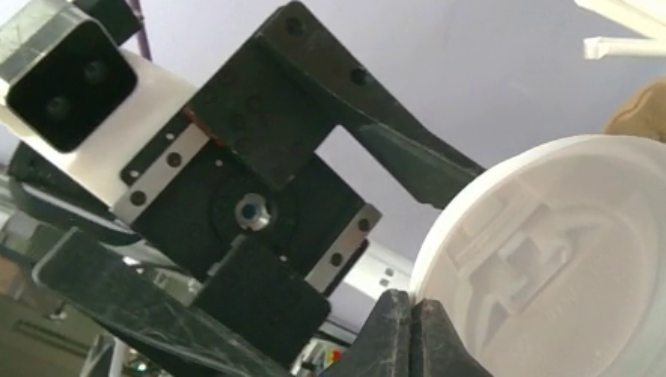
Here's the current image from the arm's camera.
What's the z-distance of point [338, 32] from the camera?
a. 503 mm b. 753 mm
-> b. 753 mm
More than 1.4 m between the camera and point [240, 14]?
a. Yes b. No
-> b. No
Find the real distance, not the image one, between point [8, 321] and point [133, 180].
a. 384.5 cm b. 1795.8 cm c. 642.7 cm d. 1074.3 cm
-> a. 384.5 cm
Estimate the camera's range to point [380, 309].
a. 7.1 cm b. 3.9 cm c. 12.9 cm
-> c. 12.9 cm
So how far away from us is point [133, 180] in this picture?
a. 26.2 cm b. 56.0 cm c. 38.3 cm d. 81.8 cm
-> a. 26.2 cm
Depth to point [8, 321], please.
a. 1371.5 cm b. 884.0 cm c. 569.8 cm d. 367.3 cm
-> d. 367.3 cm
